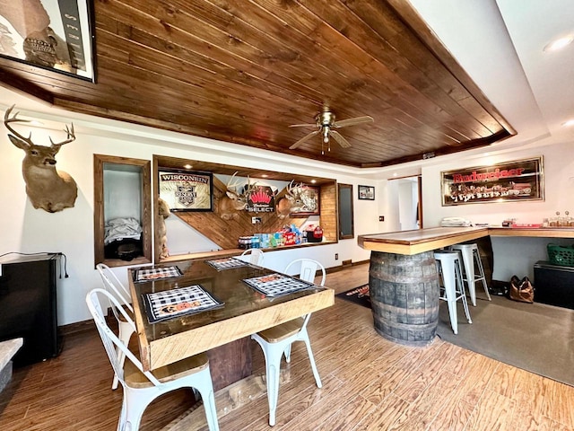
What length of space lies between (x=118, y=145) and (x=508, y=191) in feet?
19.8

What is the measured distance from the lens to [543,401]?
5.10 ft

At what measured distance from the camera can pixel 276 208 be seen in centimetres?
495

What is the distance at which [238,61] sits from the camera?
176 cm

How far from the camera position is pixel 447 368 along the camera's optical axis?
1925 mm

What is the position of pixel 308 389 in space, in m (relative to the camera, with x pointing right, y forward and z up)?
(0.16, 1.73, -1.30)

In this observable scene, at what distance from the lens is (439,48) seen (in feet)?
5.20

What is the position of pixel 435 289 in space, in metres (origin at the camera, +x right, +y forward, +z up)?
(1.46, 2.25, -0.73)

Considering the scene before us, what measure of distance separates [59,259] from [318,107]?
10.9ft

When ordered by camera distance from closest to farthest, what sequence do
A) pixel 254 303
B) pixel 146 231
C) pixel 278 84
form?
pixel 254 303, pixel 278 84, pixel 146 231

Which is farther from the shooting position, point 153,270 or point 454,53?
point 153,270

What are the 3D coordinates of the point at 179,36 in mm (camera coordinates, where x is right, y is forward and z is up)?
(-700, 1502, 1169)

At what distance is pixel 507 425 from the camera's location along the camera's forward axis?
4.58ft

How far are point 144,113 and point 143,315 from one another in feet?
7.82

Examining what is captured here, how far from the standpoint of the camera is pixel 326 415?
1.50m

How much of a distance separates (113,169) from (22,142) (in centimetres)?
109

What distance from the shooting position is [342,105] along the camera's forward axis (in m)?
2.47

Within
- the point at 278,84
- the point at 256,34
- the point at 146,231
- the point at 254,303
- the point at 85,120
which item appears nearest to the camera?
the point at 254,303

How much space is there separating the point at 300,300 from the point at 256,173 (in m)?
3.41

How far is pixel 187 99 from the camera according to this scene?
2293 mm

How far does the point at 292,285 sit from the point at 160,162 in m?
2.91

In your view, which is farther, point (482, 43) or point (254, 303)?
point (482, 43)

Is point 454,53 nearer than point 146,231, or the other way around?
point 454,53
